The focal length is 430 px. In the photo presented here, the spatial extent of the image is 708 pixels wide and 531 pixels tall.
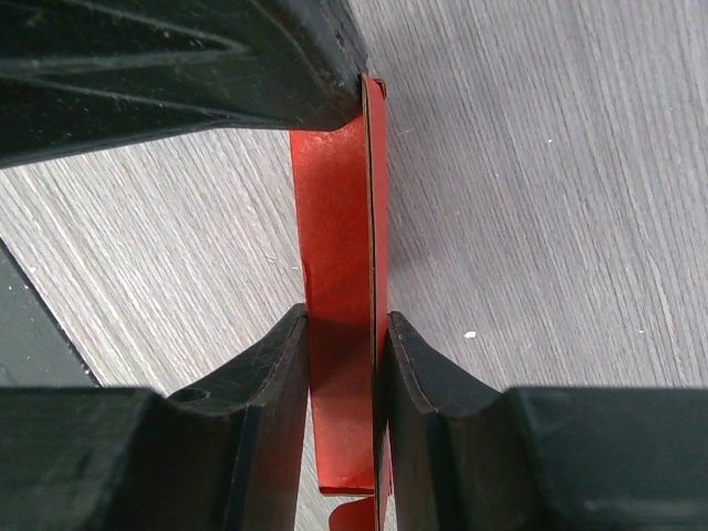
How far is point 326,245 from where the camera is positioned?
0.116 m

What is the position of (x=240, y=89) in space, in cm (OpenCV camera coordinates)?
(-2.0, -3.0, 7.4)

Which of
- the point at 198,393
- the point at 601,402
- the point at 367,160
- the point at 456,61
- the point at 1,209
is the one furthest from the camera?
the point at 1,209

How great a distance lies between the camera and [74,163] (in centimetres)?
19.3

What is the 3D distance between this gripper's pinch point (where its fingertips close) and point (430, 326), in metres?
0.076

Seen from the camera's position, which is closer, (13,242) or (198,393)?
(198,393)

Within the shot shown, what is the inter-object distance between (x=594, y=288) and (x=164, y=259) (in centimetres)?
20.5

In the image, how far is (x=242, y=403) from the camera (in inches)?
2.78

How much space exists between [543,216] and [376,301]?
0.374 feet

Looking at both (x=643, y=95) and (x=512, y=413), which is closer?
(x=512, y=413)

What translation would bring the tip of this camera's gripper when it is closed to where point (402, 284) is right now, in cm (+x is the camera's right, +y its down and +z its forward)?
(2.5, -0.9, 5.7)

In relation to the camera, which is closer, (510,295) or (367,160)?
(367,160)

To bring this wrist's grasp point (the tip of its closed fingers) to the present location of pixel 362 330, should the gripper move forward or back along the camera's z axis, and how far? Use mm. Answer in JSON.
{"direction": "back", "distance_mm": 26}

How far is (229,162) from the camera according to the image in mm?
191

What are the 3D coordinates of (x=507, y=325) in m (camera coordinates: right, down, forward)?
(0.074, 0.030, 0.211)

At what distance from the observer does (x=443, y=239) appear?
19.9 cm

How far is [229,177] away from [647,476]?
0.615ft

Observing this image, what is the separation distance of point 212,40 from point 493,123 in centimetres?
14.8

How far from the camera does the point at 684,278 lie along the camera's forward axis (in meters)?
0.201

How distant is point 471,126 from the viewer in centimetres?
18.3

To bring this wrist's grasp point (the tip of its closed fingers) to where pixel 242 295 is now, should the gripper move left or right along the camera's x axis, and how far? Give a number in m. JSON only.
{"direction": "left", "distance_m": 0.052}

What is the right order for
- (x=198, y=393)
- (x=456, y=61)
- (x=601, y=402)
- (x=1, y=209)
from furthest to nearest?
(x=1, y=209) → (x=456, y=61) → (x=198, y=393) → (x=601, y=402)

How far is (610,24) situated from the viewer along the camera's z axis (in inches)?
6.68

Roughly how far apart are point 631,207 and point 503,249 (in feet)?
0.191

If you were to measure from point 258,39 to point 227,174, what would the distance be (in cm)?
13.8

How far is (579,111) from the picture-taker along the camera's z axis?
0.590 feet

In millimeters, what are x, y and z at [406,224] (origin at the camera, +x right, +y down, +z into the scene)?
(23, -19, 197)
